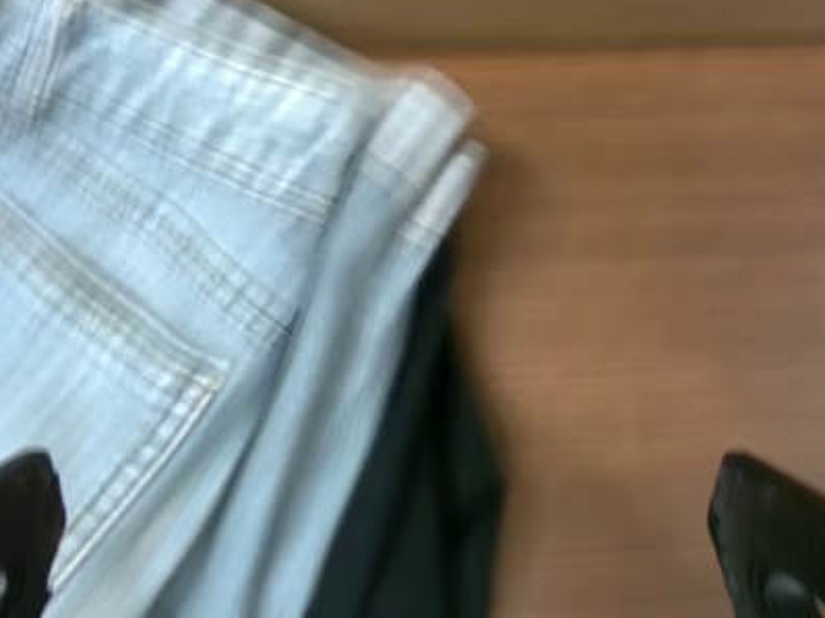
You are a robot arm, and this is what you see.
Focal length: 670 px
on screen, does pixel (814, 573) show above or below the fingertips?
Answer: below
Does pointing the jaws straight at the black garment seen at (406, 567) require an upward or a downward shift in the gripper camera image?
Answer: down
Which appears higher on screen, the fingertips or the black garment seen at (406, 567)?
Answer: the fingertips
